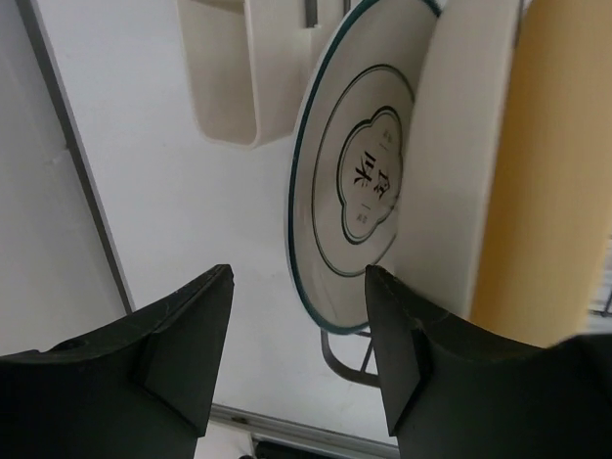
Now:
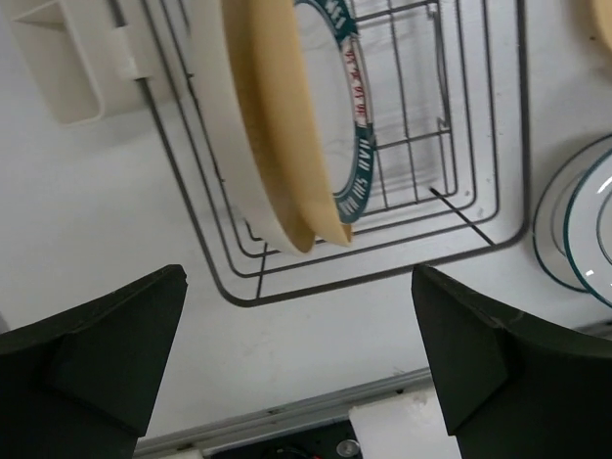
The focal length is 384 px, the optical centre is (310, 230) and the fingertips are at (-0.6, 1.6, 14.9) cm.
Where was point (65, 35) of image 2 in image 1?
[240, 19]
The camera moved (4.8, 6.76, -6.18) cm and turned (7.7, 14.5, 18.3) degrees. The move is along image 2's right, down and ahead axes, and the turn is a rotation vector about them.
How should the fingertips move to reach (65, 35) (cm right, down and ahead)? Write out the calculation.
In image 1: (240, 19)
Lens distortion: small
With the camera's turn undone = (240, 19) rotated by (-7.7, -14.5, -18.3) degrees = (82, 113)
Disparity in y = 113 − 35 = 78 px
Pixels from centre = 113 − 230 = -117 px
Depth = (focal length × move down − pixels from centre × move ahead) ÷ disparity = (384 × 6.76 − (-117) × (-6.18)) ÷ 78 = (2595.84 − 723.06) ÷ 78 = 1872.78 ÷ 78 = 24.0 cm
Right of the camera ≈ -15.6 cm
Down from the camera ≈ -12.3 cm
From the fingertips = (right, down, depth) − fingertips = (-15.6, -12.3, 24.0) − (-0.6, 1.6, 14.9) = (-15.0, -13.9, 9.1) cm
Between the fingers? no
